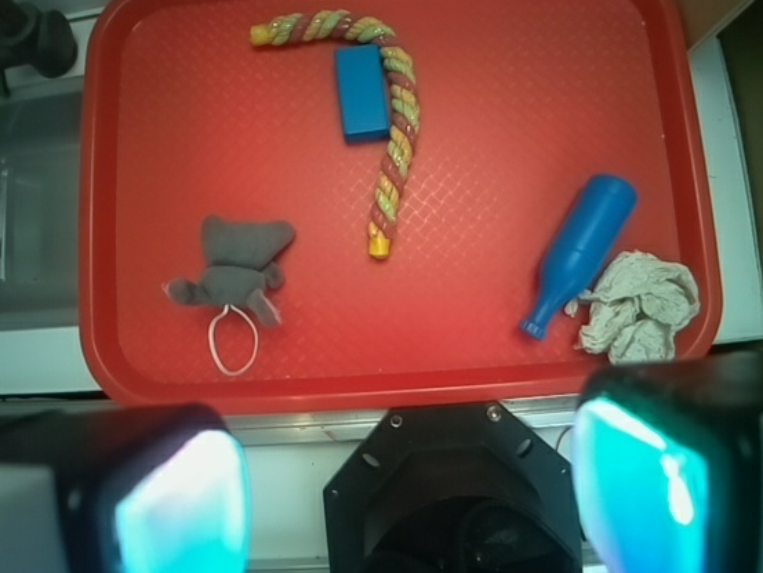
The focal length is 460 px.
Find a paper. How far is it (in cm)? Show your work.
Location: (639, 304)
Edges: (591, 290), (684, 329)
Size in the image = sqrt((684 - 591)^2 + (329 - 290)^2) = 101 px
Actual size ≈ 6.1 cm
Depth = focal length * actual size / size in the image = 460 * 6.1 / 101 = 27.8 cm
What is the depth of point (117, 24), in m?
0.298
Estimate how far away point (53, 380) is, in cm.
29.0
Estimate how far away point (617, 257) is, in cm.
27.6
